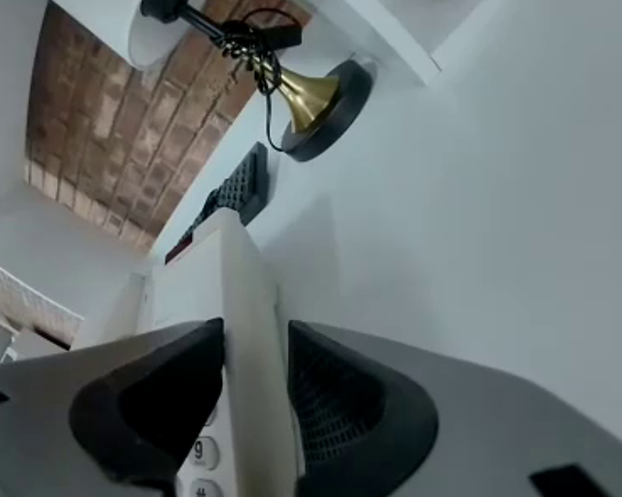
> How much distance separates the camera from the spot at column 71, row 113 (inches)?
Estimated at 14.6 inches.
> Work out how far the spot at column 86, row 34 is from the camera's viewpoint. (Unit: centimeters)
Depth: 26.1 centimeters.
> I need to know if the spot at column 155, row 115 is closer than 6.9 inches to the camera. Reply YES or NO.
NO.
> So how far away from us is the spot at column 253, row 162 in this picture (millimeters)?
Depth: 336 millimeters.
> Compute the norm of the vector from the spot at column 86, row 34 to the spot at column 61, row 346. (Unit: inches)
Just about 110.3 inches.
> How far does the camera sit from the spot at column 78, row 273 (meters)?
Close to 0.467 meters.
